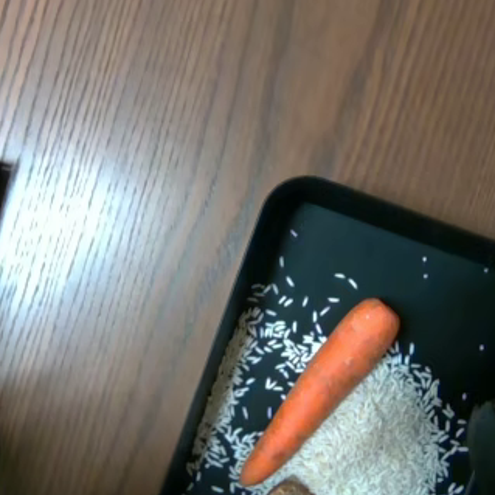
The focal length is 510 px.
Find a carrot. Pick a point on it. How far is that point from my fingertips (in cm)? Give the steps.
Where the fingertips would meet: at (228, 430), depth ≈ 9.5 cm
Carrot: at (348, 357), depth ≈ 28.1 cm
Forward = object depth − fingertip depth = 28.1 − 9.5 = 18.6 cm
Right of the fingertips ≈ 6.5 cm
Down from the fingertips ≈ 2.5 cm
Straight-line distance = √(forward² + right² + down²) = √(18.6² + 6.5² + 2.5²) = 19.9 cm
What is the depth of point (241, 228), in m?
0.31
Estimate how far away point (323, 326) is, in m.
0.30
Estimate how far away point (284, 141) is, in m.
0.31
